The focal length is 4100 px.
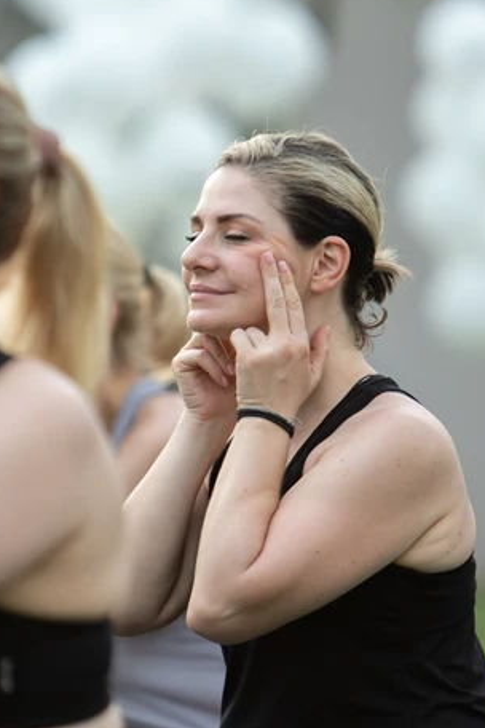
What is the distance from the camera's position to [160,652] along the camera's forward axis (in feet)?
24.8

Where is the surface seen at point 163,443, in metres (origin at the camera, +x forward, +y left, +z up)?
(7.87, 0.15, -0.15)

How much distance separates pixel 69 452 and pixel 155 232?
1299 cm

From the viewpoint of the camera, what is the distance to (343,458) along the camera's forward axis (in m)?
5.90

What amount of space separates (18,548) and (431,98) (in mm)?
16335

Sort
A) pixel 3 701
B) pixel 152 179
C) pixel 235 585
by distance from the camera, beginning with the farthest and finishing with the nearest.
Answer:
pixel 152 179
pixel 235 585
pixel 3 701

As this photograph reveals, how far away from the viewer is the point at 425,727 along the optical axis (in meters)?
5.88

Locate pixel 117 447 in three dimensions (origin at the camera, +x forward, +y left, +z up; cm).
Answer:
(794, 24, -16)

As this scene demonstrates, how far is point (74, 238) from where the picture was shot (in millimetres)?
7047

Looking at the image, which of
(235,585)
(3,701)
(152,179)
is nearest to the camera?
(3,701)

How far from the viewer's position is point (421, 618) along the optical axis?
592 cm

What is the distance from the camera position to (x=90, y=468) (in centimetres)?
432

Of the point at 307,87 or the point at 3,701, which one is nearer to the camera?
the point at 3,701

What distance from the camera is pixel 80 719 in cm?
435

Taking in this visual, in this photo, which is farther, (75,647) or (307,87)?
(307,87)

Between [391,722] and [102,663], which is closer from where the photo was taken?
[102,663]

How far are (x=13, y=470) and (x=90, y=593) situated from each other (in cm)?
20

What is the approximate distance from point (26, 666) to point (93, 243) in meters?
2.92

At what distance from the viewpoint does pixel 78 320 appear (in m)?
7.11

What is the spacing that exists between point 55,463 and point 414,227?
74.5ft

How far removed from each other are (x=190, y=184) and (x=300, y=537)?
10.9 metres

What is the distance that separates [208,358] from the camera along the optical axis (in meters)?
6.37

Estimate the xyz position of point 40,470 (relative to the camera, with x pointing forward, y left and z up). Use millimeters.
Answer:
(4237, 208, -109)
